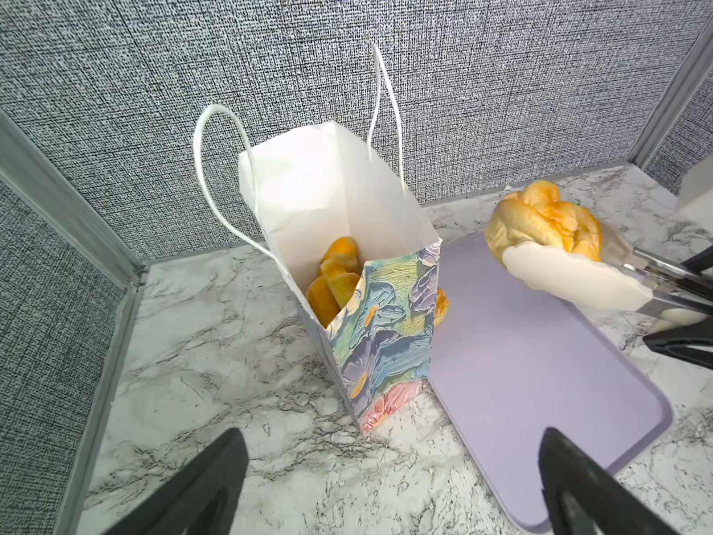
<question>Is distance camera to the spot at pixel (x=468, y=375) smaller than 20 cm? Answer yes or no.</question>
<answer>no</answer>
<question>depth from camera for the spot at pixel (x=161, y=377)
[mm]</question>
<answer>Estimated at 467 mm.</answer>
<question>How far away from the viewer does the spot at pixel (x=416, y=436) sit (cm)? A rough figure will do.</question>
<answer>Estimated at 37 cm.</answer>
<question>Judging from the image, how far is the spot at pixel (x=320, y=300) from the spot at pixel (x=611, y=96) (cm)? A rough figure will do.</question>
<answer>I'd say 74 cm.</answer>
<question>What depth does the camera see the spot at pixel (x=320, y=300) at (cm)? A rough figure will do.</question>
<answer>The spot at pixel (x=320, y=300) sits about 38 cm away.</answer>
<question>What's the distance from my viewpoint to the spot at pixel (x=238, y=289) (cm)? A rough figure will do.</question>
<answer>56 cm or so.</answer>
